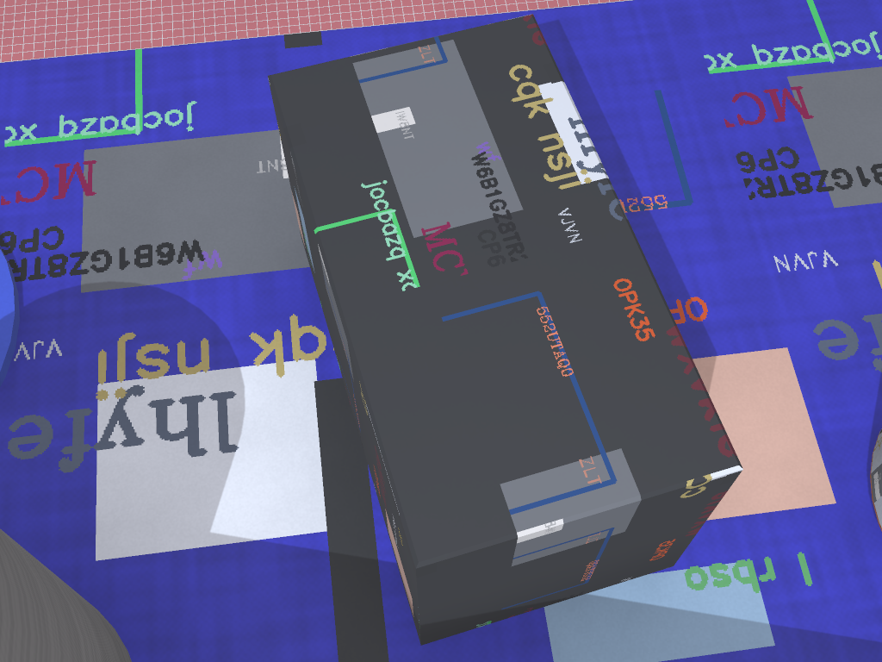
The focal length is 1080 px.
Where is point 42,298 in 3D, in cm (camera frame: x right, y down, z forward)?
(-11.5, -0.9, 31.2)

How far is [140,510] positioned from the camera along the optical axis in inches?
11.13

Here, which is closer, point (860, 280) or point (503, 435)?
point (503, 435)

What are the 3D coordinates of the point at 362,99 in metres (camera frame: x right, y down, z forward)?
(-0.019, -0.054, 0.254)

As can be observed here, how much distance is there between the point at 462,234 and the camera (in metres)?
0.236

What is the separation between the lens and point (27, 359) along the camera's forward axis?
303 mm

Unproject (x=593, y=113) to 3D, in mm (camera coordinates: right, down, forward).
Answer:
(48, -69, 344)

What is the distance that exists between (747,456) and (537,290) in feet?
0.315

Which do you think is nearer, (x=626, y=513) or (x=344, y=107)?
(x=626, y=513)

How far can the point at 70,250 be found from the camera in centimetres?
32.0

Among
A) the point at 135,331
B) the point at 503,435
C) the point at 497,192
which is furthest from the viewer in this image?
the point at 135,331

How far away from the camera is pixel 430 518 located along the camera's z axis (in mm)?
207

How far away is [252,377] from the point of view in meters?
0.301

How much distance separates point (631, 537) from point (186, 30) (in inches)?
43.53

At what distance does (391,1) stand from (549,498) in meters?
1.112

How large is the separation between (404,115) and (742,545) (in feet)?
0.457

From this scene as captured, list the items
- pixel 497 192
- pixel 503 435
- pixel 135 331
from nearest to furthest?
1. pixel 503 435
2. pixel 497 192
3. pixel 135 331

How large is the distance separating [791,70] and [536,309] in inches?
6.90

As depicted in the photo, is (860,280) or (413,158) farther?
(860,280)

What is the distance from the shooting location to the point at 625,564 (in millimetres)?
256

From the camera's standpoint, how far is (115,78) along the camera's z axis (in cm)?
35.0

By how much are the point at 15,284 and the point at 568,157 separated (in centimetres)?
16.9

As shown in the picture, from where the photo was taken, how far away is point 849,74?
0.351 meters
